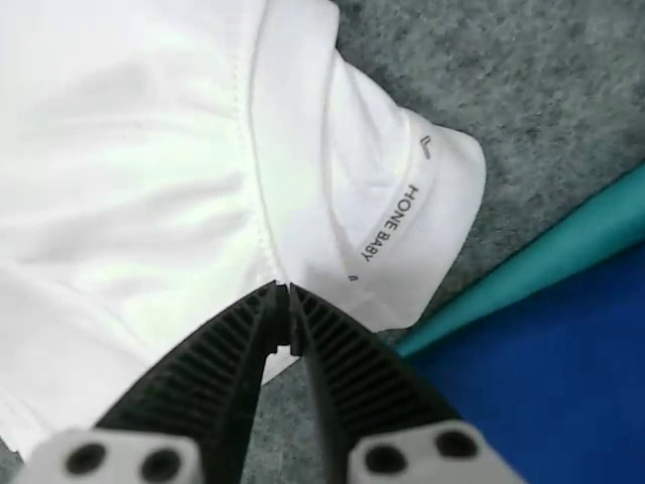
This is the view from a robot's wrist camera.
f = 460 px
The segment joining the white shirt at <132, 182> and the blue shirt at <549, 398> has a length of 13 centimeters.
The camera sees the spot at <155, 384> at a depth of 9 centimeters.
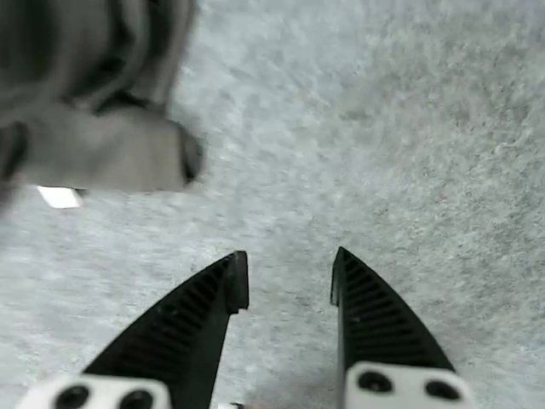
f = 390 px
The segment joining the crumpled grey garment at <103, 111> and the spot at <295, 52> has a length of 8 centimeters.
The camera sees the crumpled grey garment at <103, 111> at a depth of 16 centimeters.
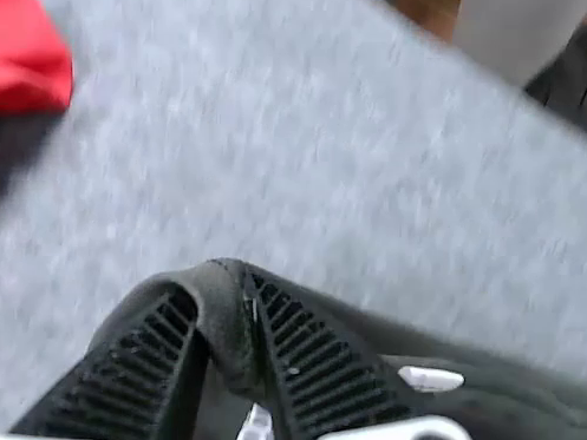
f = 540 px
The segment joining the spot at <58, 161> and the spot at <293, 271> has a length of 13 centimeters.
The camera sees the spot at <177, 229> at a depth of 27 centimeters.
